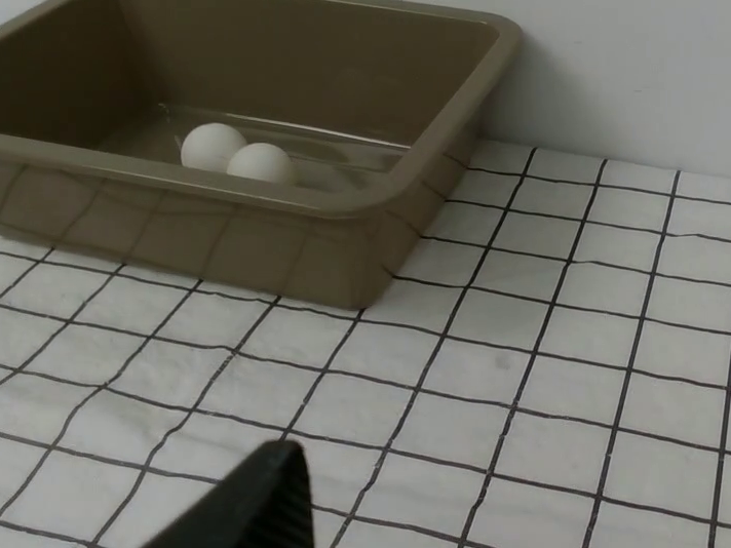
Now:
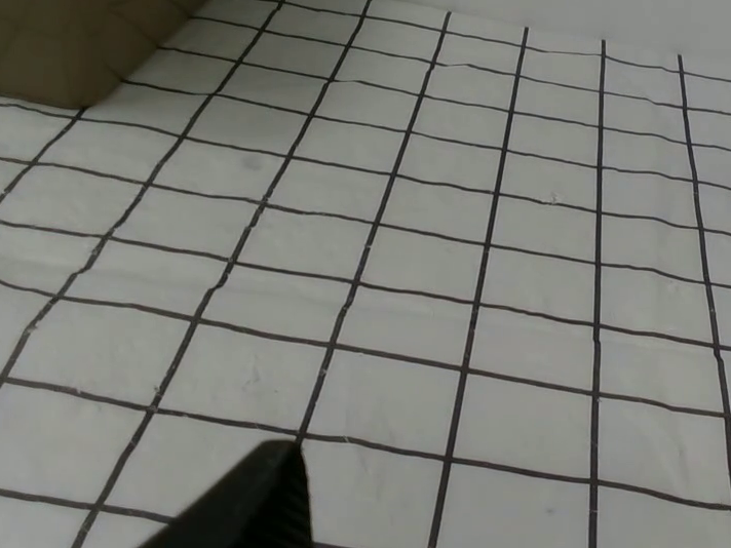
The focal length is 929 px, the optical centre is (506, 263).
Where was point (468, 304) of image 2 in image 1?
[705, 523]
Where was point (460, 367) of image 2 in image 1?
out of view
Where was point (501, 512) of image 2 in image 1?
out of view
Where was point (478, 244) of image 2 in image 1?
[713, 451]
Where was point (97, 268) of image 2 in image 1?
[379, 483]
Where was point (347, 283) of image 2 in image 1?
[591, 498]
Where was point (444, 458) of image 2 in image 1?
out of view
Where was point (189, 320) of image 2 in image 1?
[457, 542]
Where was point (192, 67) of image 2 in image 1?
[449, 256]
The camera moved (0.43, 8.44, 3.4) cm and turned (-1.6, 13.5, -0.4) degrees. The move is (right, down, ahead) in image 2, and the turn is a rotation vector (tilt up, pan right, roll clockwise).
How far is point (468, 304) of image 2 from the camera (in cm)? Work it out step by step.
Match in image 1: (705, 523)
Lens distortion: small
With the camera's turn undone = (705, 523) rotated by (1.6, -13.5, 0.4) degrees = (481, 490)
Parallax in y = 490 - 304 = 186 px
Pixels from centre = 490 - 263 = 227 px
Depth = (focal length × move down - pixels from centre × move ahead) / parallax = (929 × 8.44 - 227 × 3.4) / 186 = (7840.76 - 771.8) / 186 = 7068.96 / 186 = 38.0 cm
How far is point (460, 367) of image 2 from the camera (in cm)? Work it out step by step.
Match in image 1: out of view, so can't triangulate
Depth ≈ 34.9 cm
